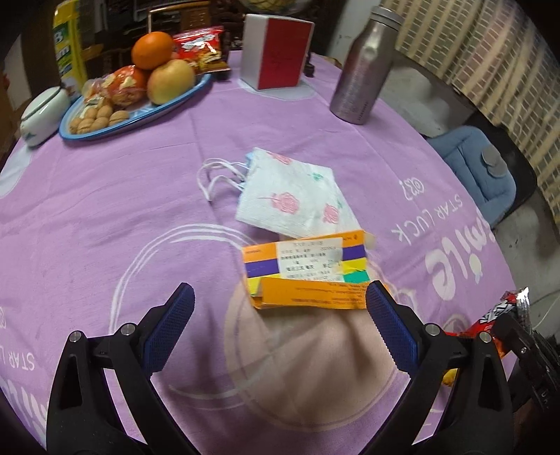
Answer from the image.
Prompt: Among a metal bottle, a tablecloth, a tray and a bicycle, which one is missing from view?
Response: Bicycle

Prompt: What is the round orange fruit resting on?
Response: The blue-rimmed tray

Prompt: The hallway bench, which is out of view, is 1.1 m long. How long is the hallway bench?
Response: 1.1 m

Prompt: What's the depth to pixel 172,314? (Unit: m) Roughly is fine.
Response: 0.09

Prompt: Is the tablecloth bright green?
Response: No, it is purple

